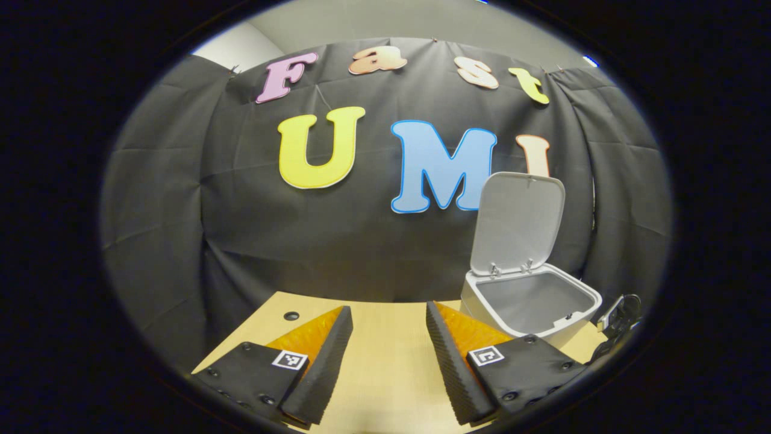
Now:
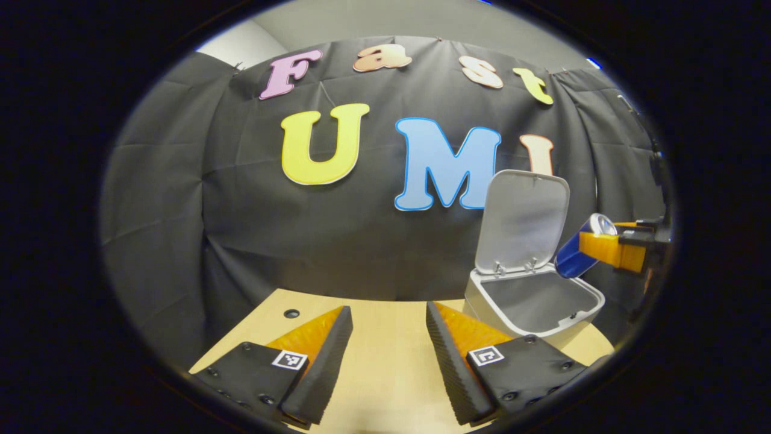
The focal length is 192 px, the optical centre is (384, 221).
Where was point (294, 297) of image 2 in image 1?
[293, 299]
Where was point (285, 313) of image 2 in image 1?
[285, 316]
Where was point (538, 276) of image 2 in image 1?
[534, 277]
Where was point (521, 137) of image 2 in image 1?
[517, 138]
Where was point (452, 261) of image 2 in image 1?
[449, 263]
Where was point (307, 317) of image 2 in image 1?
[307, 318]
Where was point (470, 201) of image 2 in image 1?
[466, 202]
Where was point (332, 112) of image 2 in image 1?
[328, 115]
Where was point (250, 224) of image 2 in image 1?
[248, 228]
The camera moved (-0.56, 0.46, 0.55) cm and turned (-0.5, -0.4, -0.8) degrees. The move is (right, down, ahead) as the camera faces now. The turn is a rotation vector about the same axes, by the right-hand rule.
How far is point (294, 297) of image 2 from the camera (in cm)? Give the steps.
Match in image 1: (293, 299)
Lens distortion: too large to triangulate
Estimated depth ≈ 65.3 cm
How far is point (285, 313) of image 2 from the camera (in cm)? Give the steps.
Match in image 1: (285, 316)
Lens distortion: too large to triangulate
Estimated depth ≈ 54.0 cm
